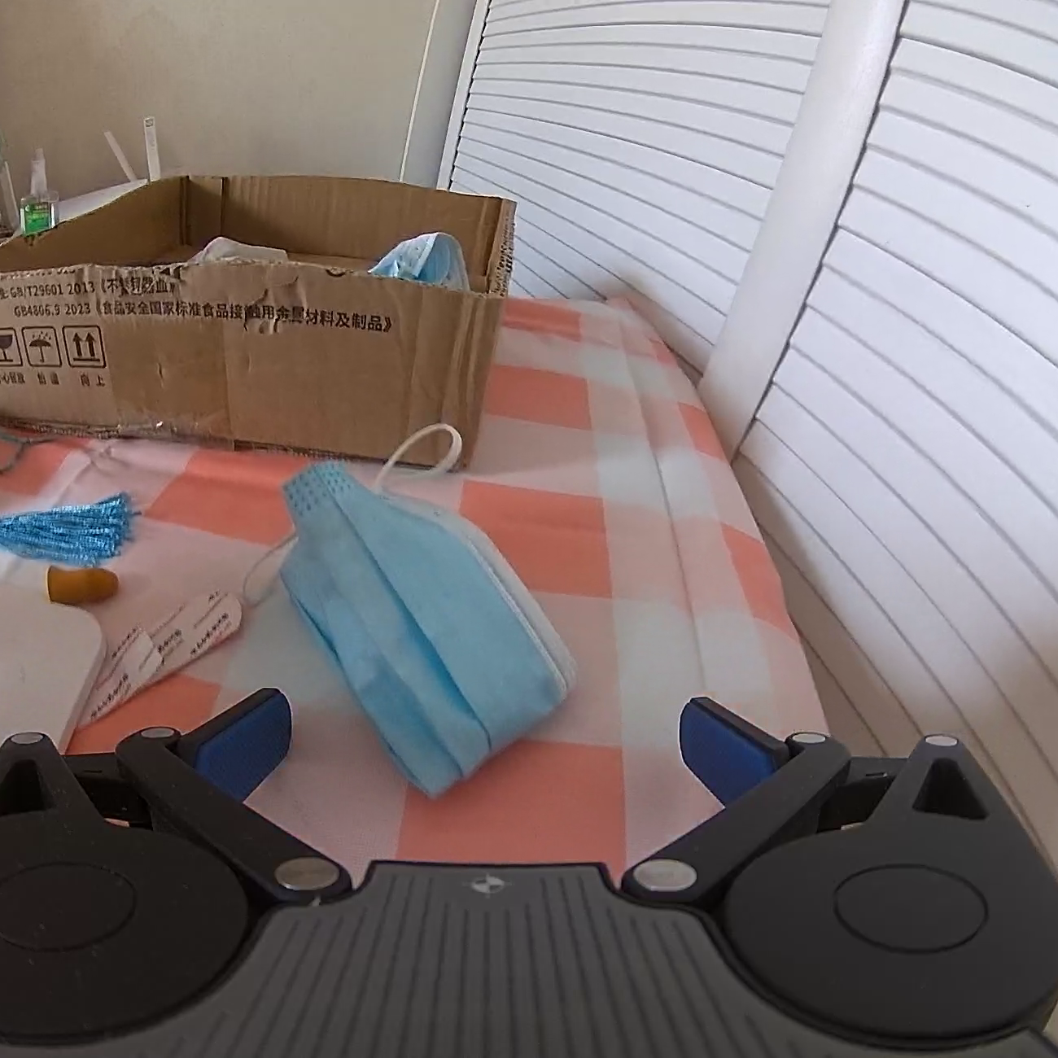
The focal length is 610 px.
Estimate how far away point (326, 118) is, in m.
0.741
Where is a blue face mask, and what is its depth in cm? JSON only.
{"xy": [437, 637], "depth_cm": 13.9}
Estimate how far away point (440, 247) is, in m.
0.305
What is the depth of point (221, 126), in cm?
68.7
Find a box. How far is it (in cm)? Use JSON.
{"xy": [80, 328], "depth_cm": 18.8}
